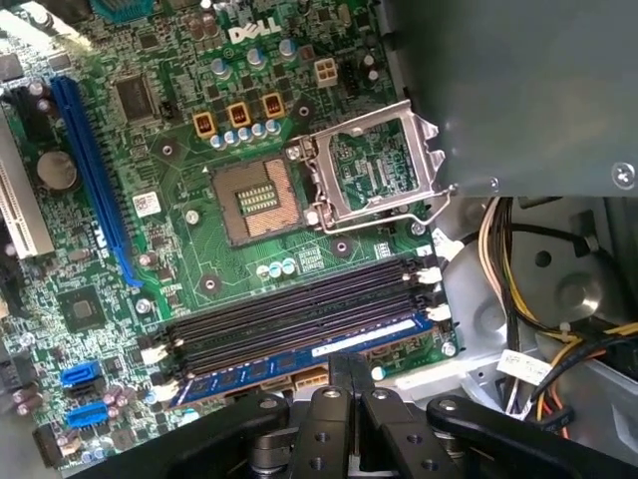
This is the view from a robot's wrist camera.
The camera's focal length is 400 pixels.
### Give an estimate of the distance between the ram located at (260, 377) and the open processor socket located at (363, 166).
~12.1 centimetres

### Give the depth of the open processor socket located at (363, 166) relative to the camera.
Roughly 21.3 centimetres.

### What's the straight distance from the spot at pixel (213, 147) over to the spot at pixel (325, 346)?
I'd say 12.0 centimetres.

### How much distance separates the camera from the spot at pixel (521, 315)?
Around 22.2 centimetres.

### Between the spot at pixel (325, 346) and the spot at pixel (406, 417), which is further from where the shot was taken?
The spot at pixel (325, 346) is the farther one.

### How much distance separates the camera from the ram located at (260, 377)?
About 19.0 centimetres.

